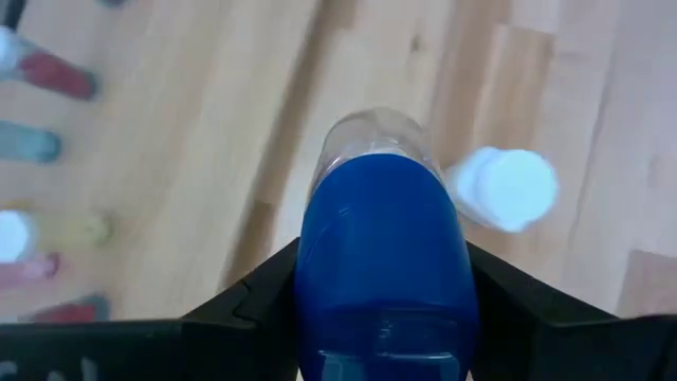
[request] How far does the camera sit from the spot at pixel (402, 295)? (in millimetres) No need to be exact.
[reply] Looks like 65 millimeters.
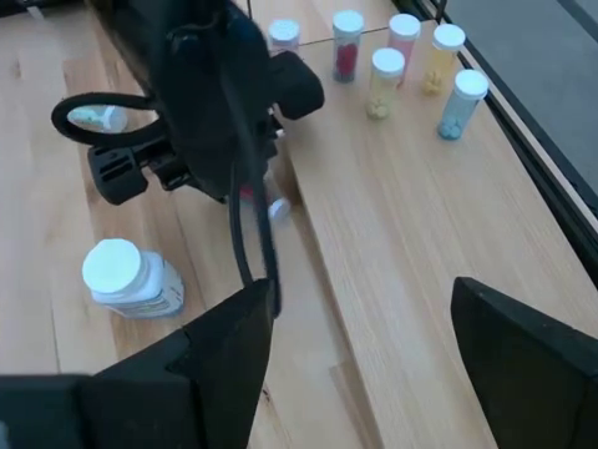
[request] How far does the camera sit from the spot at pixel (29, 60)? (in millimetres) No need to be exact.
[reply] Looks like 485 millimeters.
